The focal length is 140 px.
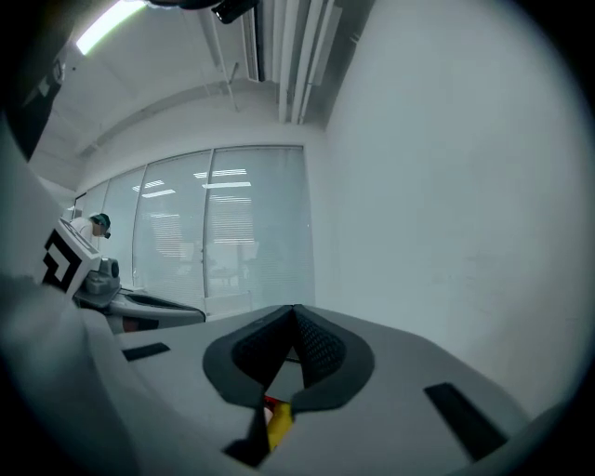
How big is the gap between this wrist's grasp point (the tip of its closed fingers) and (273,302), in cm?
135.7

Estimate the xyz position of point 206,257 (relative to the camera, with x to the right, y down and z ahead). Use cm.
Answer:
(-92.6, 21.3, 128.2)

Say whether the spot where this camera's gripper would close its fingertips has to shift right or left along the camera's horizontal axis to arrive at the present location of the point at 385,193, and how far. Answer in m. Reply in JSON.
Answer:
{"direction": "right", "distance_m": 0.488}

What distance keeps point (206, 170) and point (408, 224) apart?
185.6 centimetres

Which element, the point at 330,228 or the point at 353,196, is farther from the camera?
the point at 330,228

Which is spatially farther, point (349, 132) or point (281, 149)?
point (281, 149)

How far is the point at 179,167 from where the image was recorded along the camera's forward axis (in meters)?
1.302

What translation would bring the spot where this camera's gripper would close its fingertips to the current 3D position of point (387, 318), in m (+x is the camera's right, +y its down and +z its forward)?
(0.505, 0.400, 0.536)

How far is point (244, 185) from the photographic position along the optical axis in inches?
54.19

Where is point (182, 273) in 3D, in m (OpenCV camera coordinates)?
(-1.234, 0.394, 1.238)

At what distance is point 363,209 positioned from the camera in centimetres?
91.1

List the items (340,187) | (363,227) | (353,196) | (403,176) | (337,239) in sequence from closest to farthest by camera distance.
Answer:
1. (403,176)
2. (363,227)
3. (353,196)
4. (340,187)
5. (337,239)

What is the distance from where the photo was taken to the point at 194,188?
1.310 metres

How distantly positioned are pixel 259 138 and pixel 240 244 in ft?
4.078

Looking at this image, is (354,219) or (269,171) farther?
(269,171)

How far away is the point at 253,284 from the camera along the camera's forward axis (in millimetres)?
1306

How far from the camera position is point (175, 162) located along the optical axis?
1299 mm

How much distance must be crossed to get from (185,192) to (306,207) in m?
1.367

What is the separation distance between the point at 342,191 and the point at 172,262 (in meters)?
1.911

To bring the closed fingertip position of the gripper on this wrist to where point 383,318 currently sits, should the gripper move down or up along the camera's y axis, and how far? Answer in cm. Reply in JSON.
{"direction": "down", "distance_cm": 41.8}

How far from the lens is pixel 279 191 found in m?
1.409

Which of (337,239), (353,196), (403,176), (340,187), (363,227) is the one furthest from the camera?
(337,239)

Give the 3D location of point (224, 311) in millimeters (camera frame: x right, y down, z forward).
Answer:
(-513, 525, 854)

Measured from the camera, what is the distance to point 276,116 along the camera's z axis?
147.1 cm

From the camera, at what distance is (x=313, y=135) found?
4.898ft

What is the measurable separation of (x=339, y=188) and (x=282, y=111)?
1158mm

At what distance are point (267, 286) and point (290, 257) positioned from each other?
0.372 metres
